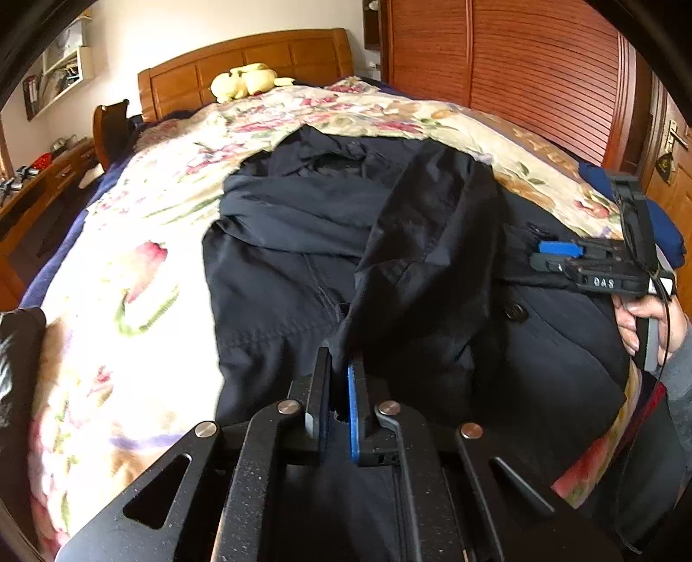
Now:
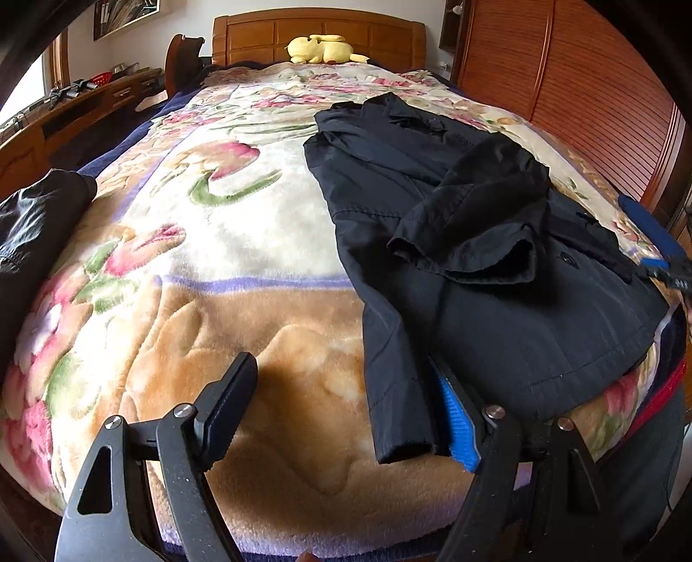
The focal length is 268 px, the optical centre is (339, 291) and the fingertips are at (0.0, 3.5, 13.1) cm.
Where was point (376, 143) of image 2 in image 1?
[267, 221]
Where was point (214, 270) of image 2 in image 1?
[137, 426]
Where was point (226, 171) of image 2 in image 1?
[138, 289]
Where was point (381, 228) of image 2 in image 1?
[258, 367]
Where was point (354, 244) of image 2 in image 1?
[225, 409]
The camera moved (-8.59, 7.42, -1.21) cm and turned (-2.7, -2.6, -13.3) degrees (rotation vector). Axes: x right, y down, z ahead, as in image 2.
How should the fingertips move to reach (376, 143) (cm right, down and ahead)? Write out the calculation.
In image 1: (267, 221)
Lens distortion: too large to triangulate
Estimated depth ≈ 28.2 cm
Right of the camera ≈ 4.3 cm
Down from the camera ≈ -17.6 cm
Offset = (right, down, depth) - fingertips = (4.3, -17.6, 28.2) - (0.0, 3.5, 13.1) = (4.3, -21.1, 15.1) cm
If I closed now, would that point be between the fingertips? no
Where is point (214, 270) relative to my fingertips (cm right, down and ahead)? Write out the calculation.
In image 1: (137, 426)
Lens distortion: too large to triangulate
Estimated depth ≈ 16.8 cm
Right of the camera ≈ -8.5 cm
Down from the camera ≈ -1.4 cm
Offset = (right, down, depth) - fingertips = (-8.5, -1.4, 16.8) - (0.0, 3.5, 13.1) = (-8.5, -4.9, 3.7) cm
If I closed now, would that point be between the fingertips? no
